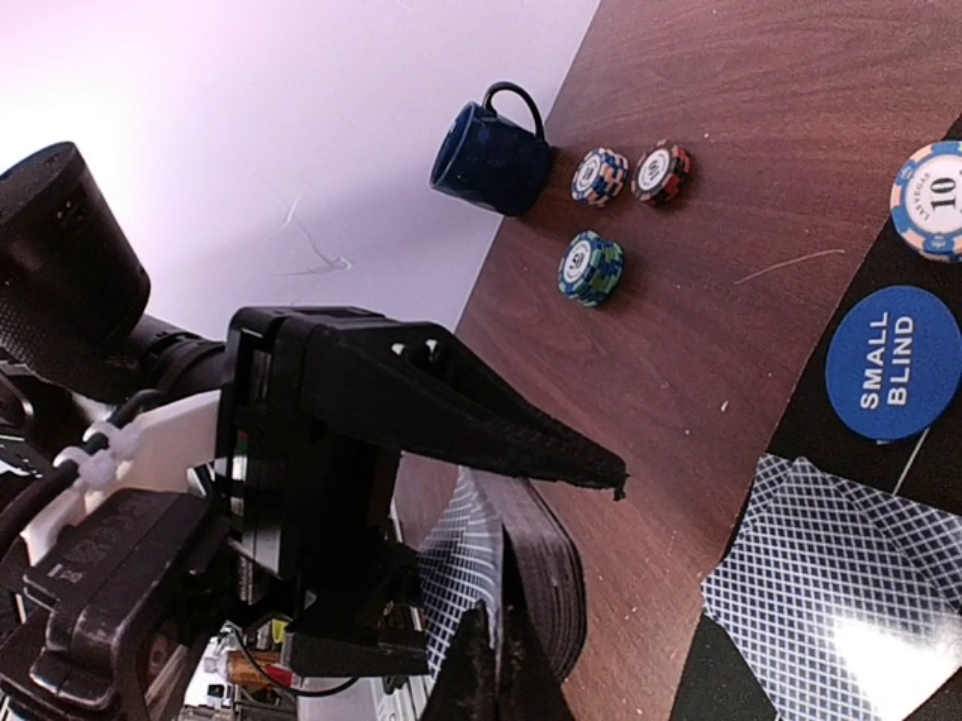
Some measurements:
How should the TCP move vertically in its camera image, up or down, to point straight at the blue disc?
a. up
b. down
a
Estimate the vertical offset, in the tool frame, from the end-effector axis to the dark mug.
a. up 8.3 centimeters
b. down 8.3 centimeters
a
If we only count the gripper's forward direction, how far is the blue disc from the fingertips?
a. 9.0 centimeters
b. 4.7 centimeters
b
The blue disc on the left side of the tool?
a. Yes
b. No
b
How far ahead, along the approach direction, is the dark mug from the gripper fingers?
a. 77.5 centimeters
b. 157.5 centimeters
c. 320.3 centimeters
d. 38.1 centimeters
d
